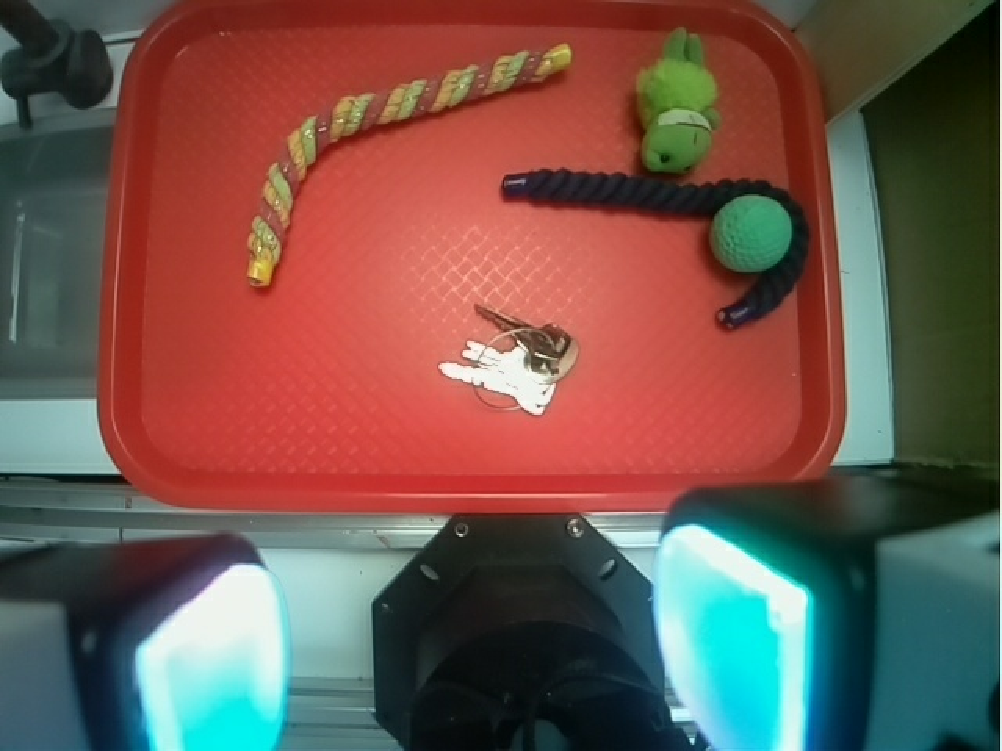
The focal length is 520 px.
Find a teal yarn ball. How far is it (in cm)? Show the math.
Location: (750, 230)
Opposite edges: (710, 234), (792, 234)
Span in the image = 792 - 710 = 82 px
True span: about 4.2 cm
Depth = focal length * true span / span in the image = 520 * 4.2 / 82 = 26.6 cm
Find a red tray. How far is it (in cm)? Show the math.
Location: (143, 390)
Opposite edges: (105, 256), (836, 256)
Span in the image = 836 - 105 = 731 px
True span: about 40.9 cm
Depth = focal length * true span / span in the image = 520 * 40.9 / 731 = 29.1 cm
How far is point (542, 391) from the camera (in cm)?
28.7
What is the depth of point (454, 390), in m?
0.29
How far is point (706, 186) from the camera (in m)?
0.28
